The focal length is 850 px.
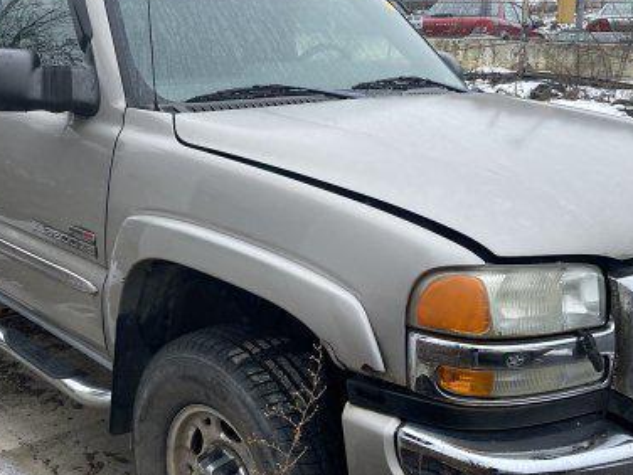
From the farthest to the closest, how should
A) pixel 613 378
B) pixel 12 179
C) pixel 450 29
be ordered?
pixel 450 29
pixel 12 179
pixel 613 378

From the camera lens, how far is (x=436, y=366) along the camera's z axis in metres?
1.85

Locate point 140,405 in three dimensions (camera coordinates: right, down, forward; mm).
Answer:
(-520, 493, 2525)

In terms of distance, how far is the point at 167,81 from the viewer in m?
2.69

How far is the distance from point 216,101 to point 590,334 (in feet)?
4.43

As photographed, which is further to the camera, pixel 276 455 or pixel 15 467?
pixel 15 467

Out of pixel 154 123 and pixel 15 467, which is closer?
pixel 154 123

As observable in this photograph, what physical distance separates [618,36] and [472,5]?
6.90m

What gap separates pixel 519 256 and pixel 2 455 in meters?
2.36

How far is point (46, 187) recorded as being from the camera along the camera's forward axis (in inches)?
112

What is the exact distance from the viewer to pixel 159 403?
2453 millimetres

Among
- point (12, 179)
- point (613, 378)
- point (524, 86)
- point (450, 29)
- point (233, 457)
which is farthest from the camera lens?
point (450, 29)

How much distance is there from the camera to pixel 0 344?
10.7 feet

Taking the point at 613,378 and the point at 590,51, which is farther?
the point at 590,51

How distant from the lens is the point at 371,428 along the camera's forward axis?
190 centimetres

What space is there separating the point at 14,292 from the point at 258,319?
134cm

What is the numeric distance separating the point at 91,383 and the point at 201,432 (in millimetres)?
645

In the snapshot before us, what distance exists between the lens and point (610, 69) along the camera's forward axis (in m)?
14.3

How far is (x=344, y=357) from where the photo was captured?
1945 millimetres

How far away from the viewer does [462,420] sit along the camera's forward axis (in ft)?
6.14

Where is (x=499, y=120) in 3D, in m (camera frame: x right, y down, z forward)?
(0.59, -0.38, 2.77)

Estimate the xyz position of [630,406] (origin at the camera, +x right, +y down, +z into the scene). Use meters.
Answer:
(0.70, 0.38, 1.98)

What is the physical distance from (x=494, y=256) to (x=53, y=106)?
4.81ft
